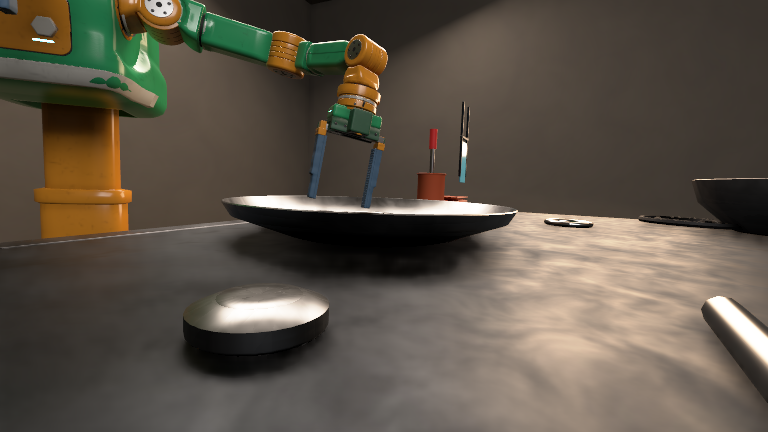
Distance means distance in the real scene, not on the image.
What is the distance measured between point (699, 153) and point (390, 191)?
2152 mm

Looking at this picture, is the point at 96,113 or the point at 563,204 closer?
the point at 96,113

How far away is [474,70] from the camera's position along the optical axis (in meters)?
2.80

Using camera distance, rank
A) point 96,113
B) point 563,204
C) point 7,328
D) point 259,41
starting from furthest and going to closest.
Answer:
point 563,204 → point 96,113 → point 259,41 → point 7,328

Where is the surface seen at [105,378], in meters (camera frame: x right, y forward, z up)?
(-0.120, 0.153, -0.070)

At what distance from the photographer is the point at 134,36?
0.67 metres

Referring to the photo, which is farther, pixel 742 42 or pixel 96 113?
pixel 742 42

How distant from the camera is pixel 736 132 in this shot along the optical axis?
85.66 inches

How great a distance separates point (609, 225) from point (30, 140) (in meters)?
2.37

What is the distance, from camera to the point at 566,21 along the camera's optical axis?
2515mm

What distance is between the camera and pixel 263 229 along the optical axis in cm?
63.6

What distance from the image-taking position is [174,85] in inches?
88.05

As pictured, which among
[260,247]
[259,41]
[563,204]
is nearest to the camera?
[260,247]

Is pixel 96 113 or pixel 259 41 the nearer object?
pixel 259 41

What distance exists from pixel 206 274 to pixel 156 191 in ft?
7.34

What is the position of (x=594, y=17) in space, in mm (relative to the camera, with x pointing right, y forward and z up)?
(1445, 2444, 1363)

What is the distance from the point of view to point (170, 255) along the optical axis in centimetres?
39.8

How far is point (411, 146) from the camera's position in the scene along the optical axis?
10.032ft

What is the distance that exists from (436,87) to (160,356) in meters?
3.03

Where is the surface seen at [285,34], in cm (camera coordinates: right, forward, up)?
(-18.1, 65.2, 33.3)

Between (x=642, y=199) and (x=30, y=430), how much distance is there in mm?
2944

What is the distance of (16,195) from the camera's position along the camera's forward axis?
5.275 ft

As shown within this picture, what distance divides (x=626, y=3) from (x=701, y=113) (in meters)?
0.87
